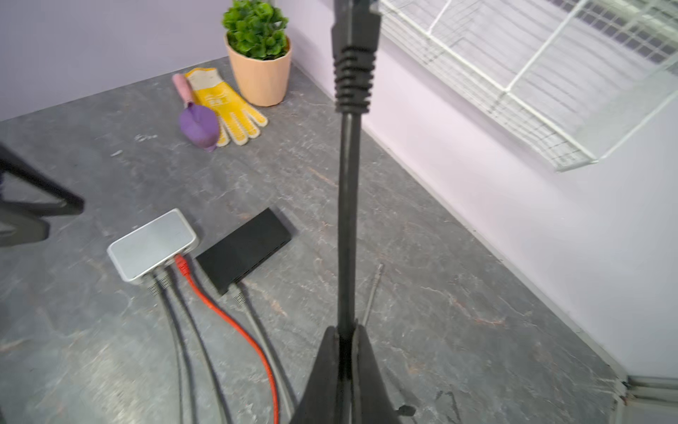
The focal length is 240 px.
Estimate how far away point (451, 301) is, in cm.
45.6
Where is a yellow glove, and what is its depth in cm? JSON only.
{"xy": [213, 92], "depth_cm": 56.9}
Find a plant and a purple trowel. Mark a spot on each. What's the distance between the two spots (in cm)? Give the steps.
Plant: pixel (255, 22), depth ≈ 47.1 cm
Purple trowel: pixel (198, 122), depth ≈ 49.9 cm
Offset across the image ≈ 21.8 cm
Depth offset = 49.9 − 47.1 = 2.8 cm
Straight-line distance = √(offset across the image² + depth offset²) = √(21.8² + 2.8²) = 22.0 cm
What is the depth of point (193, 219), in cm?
42.7
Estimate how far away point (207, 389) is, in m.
0.324
